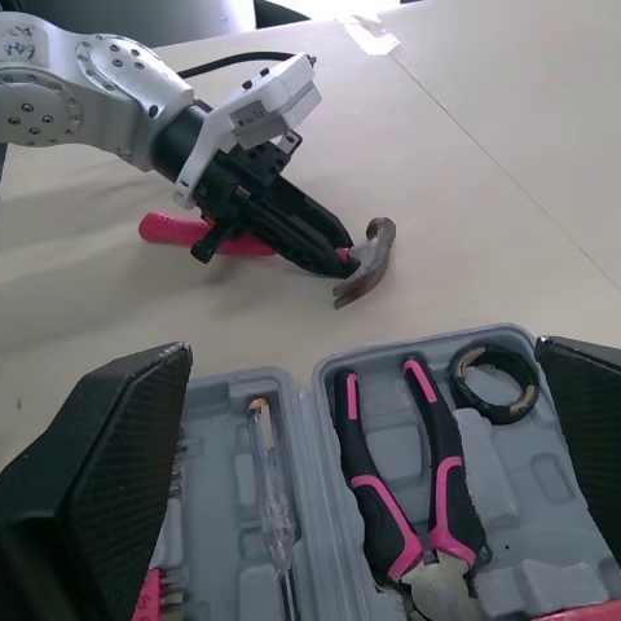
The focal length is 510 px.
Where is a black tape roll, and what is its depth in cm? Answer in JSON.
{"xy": [478, 355], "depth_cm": 27.5}
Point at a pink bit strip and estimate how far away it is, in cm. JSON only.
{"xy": [440, 540], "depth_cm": 20.7}
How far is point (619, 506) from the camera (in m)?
0.076
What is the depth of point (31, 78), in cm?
27.3
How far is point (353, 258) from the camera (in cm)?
33.0
